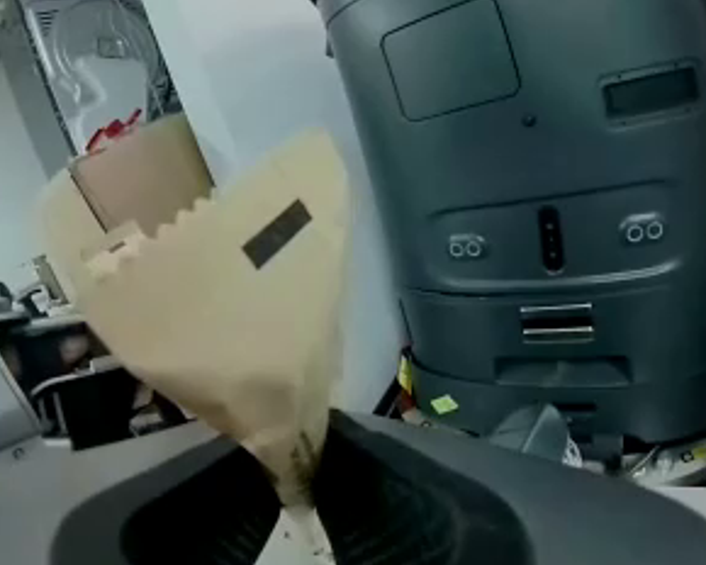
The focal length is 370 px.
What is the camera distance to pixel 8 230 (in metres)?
1.991

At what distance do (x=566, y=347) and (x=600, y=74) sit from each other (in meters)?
0.374

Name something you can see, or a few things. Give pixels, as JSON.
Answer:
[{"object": "wider packet", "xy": [225, 283]}]

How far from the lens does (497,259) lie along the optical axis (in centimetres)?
51.2

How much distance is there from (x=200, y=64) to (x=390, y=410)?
83.8 centimetres

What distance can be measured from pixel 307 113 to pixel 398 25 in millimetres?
318

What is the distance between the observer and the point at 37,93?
0.936 m

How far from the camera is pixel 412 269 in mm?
618

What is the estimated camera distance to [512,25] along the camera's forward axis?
1.134ft

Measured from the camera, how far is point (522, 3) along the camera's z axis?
0.329 meters

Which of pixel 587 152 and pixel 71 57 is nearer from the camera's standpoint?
pixel 587 152

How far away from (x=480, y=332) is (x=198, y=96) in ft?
1.972

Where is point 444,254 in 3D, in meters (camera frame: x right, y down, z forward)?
(0.138, -0.040, 0.555)

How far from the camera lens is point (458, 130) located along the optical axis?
443 mm

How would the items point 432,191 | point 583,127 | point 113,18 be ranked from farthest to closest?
point 113,18 > point 432,191 > point 583,127

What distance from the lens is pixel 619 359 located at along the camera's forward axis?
19.86 inches

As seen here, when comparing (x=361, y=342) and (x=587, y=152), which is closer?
(x=587, y=152)

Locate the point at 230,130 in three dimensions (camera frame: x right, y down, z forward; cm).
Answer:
(-19.5, -24.3, 53.1)
